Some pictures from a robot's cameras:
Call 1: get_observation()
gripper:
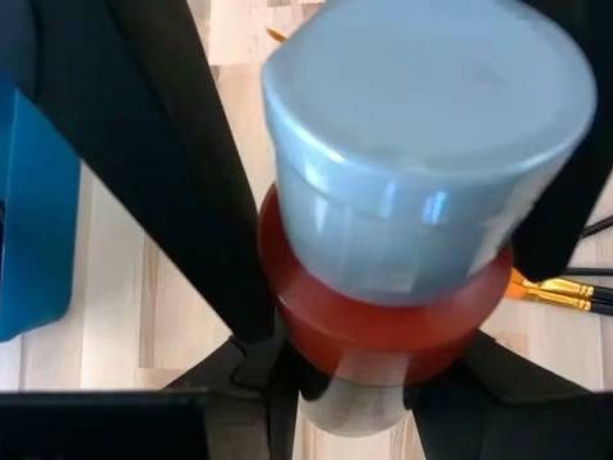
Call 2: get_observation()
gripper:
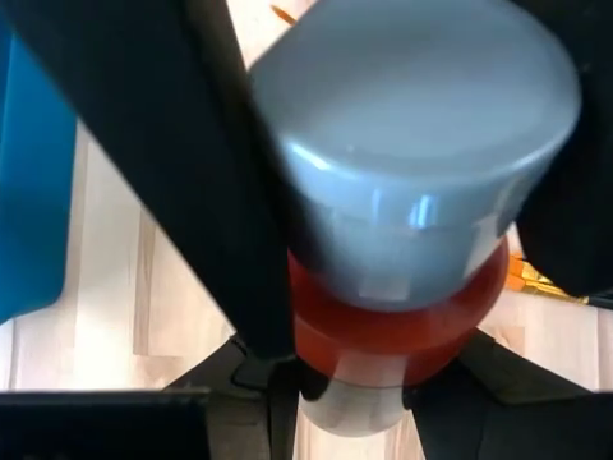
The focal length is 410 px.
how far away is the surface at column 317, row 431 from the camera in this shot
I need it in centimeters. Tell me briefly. 26.7 cm or so.
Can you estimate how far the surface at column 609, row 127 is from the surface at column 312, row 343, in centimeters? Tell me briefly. Roughly 4.4 cm in a straight line.
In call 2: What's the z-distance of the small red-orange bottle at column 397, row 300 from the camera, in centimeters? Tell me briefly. Roughly 4.9 cm.
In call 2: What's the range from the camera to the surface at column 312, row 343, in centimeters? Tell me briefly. 6.1 cm, roughly.
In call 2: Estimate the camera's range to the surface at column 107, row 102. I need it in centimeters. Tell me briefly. Approximately 2.9 cm.
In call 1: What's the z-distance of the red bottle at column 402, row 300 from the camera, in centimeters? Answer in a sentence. It's 5.0 cm away.
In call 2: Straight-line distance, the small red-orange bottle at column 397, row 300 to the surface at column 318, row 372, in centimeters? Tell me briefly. Estimated: 2.9 cm.
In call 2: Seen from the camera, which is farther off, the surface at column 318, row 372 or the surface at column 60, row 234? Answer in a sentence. The surface at column 60, row 234, it's more distant.
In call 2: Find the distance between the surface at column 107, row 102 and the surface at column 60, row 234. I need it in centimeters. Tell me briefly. roughly 31.2 cm
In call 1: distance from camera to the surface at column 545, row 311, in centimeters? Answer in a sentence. It's 25.9 cm away.
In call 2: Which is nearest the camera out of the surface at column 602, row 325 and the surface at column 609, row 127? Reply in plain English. The surface at column 609, row 127, by the look of it.
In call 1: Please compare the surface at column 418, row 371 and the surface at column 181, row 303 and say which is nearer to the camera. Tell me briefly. Looks like the surface at column 418, row 371.
